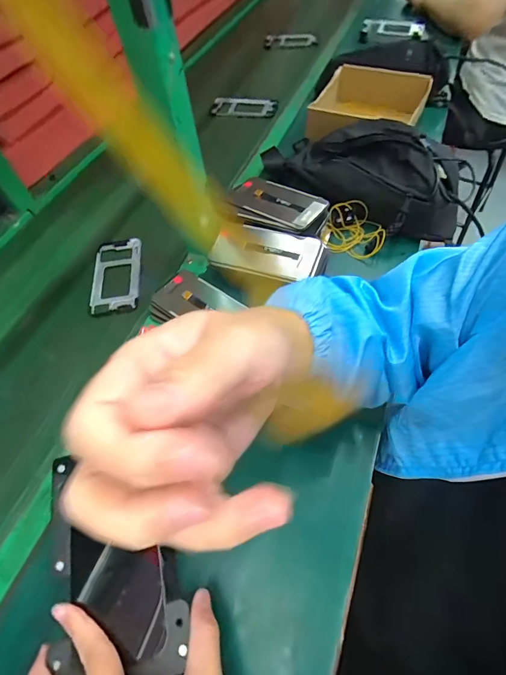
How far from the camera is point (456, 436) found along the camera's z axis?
28.7 cm

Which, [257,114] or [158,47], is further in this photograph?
[257,114]

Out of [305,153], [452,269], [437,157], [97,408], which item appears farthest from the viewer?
[305,153]

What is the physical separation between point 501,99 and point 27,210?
4.550 ft

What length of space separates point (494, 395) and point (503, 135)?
56.89 inches

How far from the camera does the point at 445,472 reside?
0.959ft

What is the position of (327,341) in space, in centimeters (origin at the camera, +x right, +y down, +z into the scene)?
(5.5, 0.3, 25.7)

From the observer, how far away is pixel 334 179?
0.573 m

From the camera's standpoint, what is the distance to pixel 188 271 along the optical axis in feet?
1.761

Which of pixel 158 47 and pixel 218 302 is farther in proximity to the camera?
pixel 218 302

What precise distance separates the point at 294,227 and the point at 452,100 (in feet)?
1.965

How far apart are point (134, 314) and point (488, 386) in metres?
0.448

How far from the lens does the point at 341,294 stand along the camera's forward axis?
0.911 ft

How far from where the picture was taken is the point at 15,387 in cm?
48.1

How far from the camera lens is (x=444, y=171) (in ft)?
1.651

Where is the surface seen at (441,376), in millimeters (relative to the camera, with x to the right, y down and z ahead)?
(152, 32, 281)

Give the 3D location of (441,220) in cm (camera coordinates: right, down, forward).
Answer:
(28.3, -17.4, 51.9)

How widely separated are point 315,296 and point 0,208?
2.186 feet

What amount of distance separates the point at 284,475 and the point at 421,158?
0.479m

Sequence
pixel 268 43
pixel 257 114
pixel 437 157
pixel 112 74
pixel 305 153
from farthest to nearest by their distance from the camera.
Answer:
pixel 268 43 → pixel 257 114 → pixel 305 153 → pixel 437 157 → pixel 112 74

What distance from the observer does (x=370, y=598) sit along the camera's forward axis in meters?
0.327

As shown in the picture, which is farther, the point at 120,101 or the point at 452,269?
the point at 120,101

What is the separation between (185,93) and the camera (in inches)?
14.65
